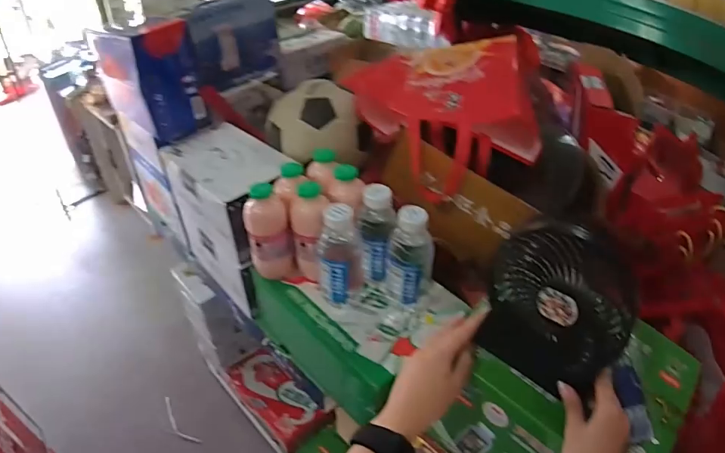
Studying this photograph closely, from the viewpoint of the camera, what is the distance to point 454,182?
2.558 feet

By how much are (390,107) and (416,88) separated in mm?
106

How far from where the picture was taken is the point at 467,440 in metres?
0.494

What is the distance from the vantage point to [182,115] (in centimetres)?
86.7

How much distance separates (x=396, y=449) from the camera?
0.354 meters

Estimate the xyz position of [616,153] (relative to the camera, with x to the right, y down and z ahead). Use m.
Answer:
(0.511, -0.141, 0.807)

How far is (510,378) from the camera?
426 mm

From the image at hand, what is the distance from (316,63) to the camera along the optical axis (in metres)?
1.302

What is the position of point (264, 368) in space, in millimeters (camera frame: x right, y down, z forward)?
(-307, 463, 1446)

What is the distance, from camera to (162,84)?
2.610 ft

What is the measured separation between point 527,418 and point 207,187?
62.9 centimetres

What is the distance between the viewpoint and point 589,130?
84.2 cm

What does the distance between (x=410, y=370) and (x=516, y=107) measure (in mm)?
521

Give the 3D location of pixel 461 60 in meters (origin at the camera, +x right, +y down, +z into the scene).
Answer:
(0.222, -0.342, 0.921)

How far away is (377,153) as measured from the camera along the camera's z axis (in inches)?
36.89
